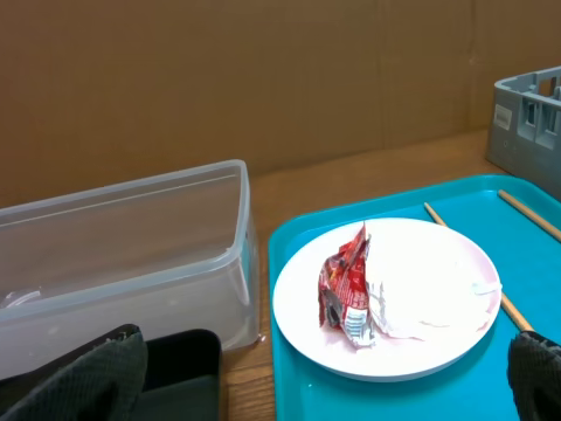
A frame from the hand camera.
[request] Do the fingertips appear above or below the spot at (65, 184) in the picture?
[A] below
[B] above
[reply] [A]
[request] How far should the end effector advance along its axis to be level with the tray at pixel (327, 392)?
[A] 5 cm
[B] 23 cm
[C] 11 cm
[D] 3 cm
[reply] [C]
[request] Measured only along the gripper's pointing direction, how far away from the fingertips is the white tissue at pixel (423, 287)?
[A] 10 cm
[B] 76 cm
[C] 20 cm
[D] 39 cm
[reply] [C]
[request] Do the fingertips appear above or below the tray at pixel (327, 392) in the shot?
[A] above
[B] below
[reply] [A]
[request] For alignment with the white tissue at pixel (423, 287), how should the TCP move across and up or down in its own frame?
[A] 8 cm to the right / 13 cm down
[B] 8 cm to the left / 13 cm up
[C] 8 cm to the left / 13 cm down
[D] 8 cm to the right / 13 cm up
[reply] [A]
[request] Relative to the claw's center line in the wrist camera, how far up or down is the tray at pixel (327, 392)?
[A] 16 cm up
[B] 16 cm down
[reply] [B]
